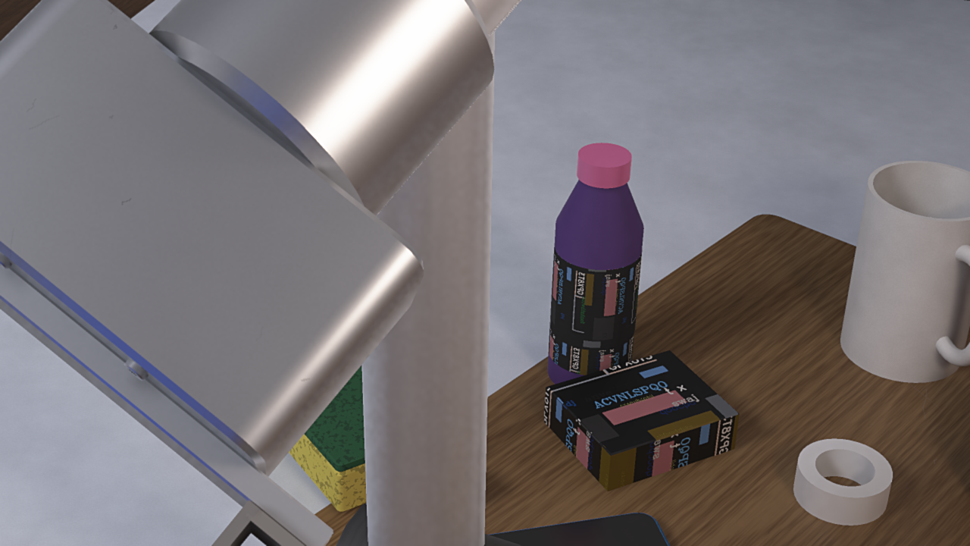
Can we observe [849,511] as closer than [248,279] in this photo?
No

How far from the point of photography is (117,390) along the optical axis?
11.73 inches

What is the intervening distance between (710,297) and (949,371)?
0.160m

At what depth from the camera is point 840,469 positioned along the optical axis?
856 mm

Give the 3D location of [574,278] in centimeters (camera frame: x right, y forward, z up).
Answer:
(5.1, 87.9, -0.3)

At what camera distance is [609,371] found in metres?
0.893

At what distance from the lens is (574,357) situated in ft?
2.969

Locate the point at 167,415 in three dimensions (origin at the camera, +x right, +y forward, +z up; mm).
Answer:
(-61, 298, -27)

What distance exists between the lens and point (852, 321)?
947mm

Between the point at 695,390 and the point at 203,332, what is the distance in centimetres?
61.5

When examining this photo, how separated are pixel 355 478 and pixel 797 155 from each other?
528 mm

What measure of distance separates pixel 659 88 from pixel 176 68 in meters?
1.016

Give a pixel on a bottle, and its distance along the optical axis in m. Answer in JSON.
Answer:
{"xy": [596, 268], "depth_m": 0.870}

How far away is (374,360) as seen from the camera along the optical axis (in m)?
0.555

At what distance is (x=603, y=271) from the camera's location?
0.871 metres

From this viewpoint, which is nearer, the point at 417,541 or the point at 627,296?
the point at 417,541

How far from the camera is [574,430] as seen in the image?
861 mm
